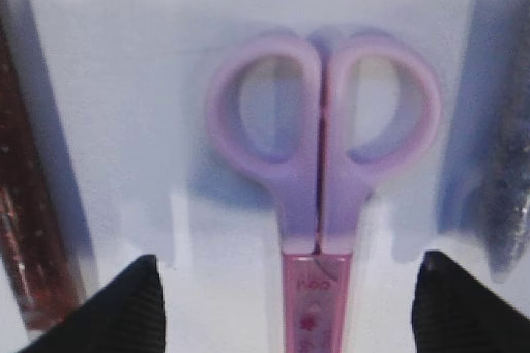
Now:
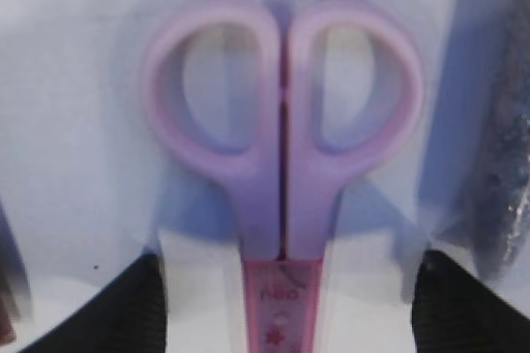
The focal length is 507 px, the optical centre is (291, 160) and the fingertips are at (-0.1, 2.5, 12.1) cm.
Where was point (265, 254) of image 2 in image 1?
[302, 249]
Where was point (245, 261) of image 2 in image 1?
[285, 254]
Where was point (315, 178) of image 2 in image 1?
[347, 183]
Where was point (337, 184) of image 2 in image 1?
[366, 188]
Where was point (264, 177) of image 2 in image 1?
[304, 181]
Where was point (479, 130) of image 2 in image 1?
[490, 145]
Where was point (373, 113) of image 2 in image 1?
[398, 128]
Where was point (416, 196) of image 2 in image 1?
[435, 198]
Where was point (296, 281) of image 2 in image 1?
[329, 273]
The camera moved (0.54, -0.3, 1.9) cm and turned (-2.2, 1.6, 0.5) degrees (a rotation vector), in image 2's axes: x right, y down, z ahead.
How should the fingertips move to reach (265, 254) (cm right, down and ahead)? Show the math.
Same point in image 1: (302, 249)
Lens distortion: small
Corrected for the turn = (302, 249) rotated by (2.2, -1.6, -0.5) degrees = (289, 229)
Shift in y = 229 - 254 = -25 px
Pixels from centre = 229 - 160 = 69 px
Depth = (focal length * move down - pixels from centre * move ahead) / shift = (507 * (-0.3) - 69 * 1.9) / (-25) = (-152.1 - 131.1) / (-25) = -283.2 / (-25) = 11.3 cm
Right of the camera = (x - centre x) * depth / focal length = (265 - 291) * 11.3 / 507 = -0.6 cm
Down from the camera = (y - centre y) * depth / focal length = (254 - 160) * 11.3 / 507 = 2.1 cm
From the fingertips = (right, down, depth) - fingertips = (-0.6, 2.1, 11.3) - (-0.1, 2.5, 12.1) = (-0.5, -0.4, -0.8) cm
Is that point where the fingertips would close? yes
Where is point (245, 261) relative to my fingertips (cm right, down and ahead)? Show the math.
Same point in image 1: (285, 254)
Lens distortion: small
Corrected for the turn = (285, 254) rotated by (2.2, -1.6, -0.5) degrees = (272, 234)
Shift in x = 272 - 245 = 27 px
Pixels from centre = 272 - 291 = -19 px
Depth = (focal length * move right - pixels from centre * move ahead) / shift = (507 * 0.54 - (-19) * 1.9) / 27 = (273.78 - (-36.1)) / 27 = 309.88 / 27 = 11.5 cm
Right of the camera = (x - centre x) * depth / focal length = (245 - 291) * 11.5 / 507 = -1.0 cm
Down from the camera = (y - centre y) * depth / focal length = (261 - 160) * 11.5 / 507 = 2.3 cm
From the fingertips = (right, down, depth) - fingertips = (-1.0, 2.3, 11.5) - (-0.1, 2.5, 12.1) = (-0.9, -0.2, -0.6) cm
Is that point where the fingertips would close? yes
